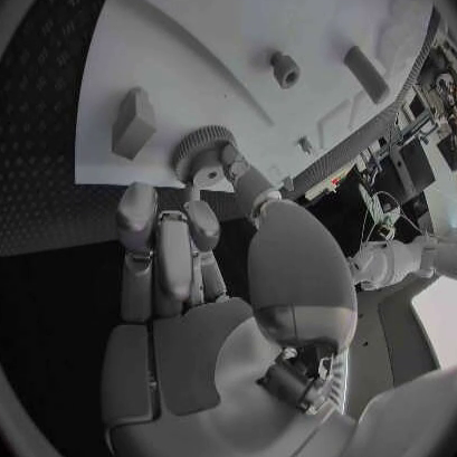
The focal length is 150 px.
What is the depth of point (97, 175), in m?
0.091
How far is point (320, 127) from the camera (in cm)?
17.5
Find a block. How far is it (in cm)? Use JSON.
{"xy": [133, 123], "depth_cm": 5.2}
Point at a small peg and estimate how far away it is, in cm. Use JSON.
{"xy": [285, 69], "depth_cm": 5.9}
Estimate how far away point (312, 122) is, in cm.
16.2
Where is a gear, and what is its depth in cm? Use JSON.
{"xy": [201, 151], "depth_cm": 11.9}
